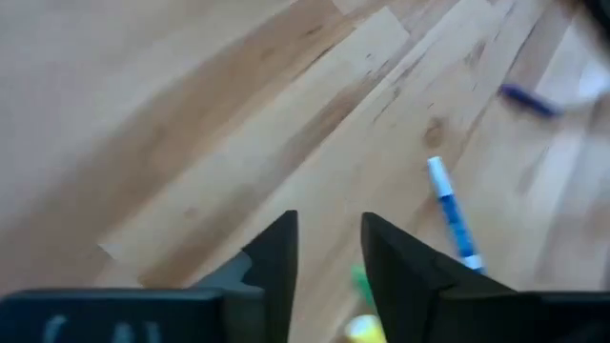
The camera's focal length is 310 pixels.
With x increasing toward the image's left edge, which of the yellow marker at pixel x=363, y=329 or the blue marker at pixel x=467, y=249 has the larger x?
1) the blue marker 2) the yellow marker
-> 2)
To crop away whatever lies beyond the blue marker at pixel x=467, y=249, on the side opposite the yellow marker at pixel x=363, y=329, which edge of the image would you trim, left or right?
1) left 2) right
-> 2)
